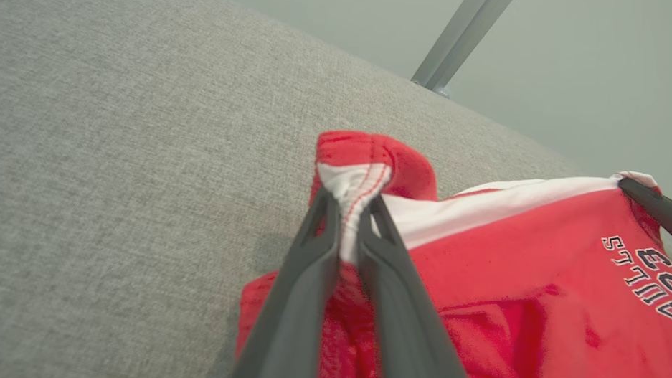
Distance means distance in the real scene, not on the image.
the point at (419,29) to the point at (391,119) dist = 15 in.
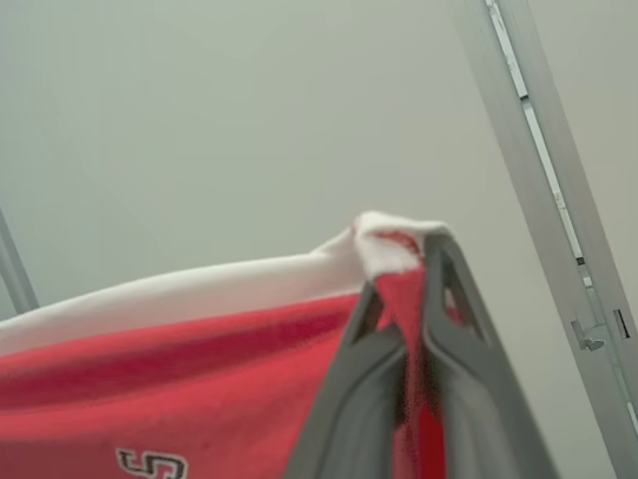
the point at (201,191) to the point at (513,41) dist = 15 in.
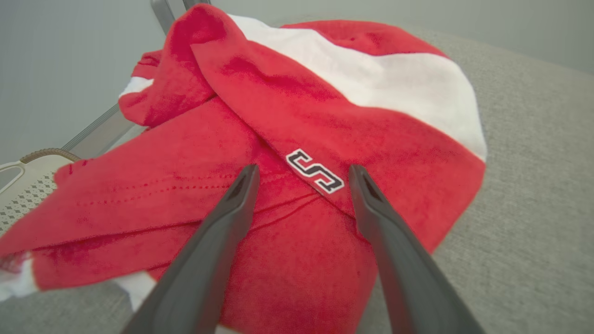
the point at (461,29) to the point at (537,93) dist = 15 in.
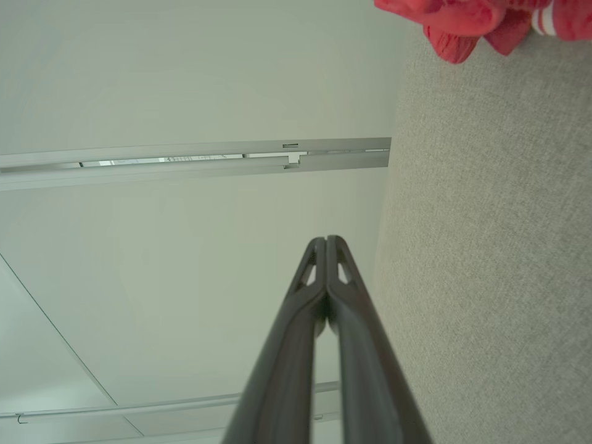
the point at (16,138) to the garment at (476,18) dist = 28 in.
